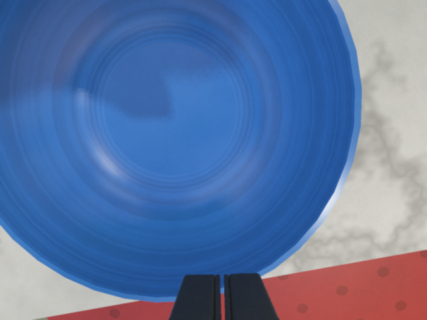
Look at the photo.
<question>Distance between the spot at (x=94, y=157) and the bowl at (x=172, y=135) please</question>
<answer>They're about 5.0 cm apart.</answer>
<question>The spot at (x=189, y=256) from the spot at (x=378, y=194), distance?</question>
<answer>Around 12.5 cm.</answer>
<question>How far is the bowl at (x=172, y=135) from where the picture was taken?</question>
<answer>About 20.2 cm from the camera.</answer>
<question>From the camera, how far is the spot at (x=94, y=157)?</question>
<answer>Estimated at 20.2 cm.</answer>
<question>Say the depth of the spot at (x=160, y=85).</question>
<answer>The spot at (x=160, y=85) sits about 19.5 cm away.</answer>
<question>Report the depth value at the spot at (x=378, y=194).</question>
<answer>21.0 cm from the camera.</answer>
<question>depth of the spot at (x=189, y=256)</question>
<answer>Estimated at 18.7 cm.</answer>
